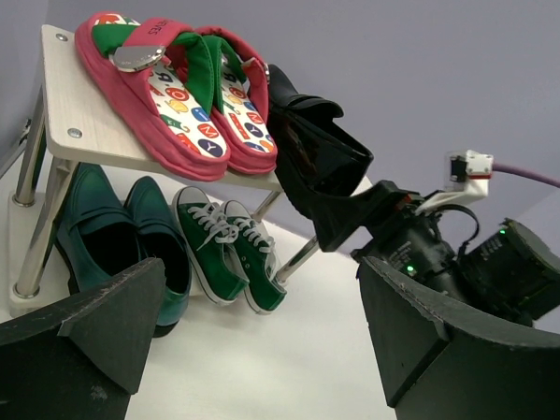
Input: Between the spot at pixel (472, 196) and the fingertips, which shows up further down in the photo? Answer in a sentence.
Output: In the photo, the fingertips appear further down.
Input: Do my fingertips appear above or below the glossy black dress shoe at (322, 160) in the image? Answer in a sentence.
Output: In the image, the fingertips are below the glossy black dress shoe at (322, 160).
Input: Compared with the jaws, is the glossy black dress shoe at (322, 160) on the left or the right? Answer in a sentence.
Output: The glossy black dress shoe at (322, 160) is positioned to the gripper's right.
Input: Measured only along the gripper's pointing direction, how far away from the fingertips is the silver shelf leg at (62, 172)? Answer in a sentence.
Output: Measured along the approach axis, the fingertips are short of the silver shelf leg at (62, 172) by 17.7 cm.
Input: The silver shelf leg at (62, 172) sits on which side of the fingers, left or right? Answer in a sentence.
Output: To center on the silver shelf leg at (62, 172), the arm must translate left.
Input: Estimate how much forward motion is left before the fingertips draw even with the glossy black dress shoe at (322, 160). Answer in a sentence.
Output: Looking down the gripper's axis, the fingertips are behind the glossy black dress shoe at (322, 160) by 24.6 cm.
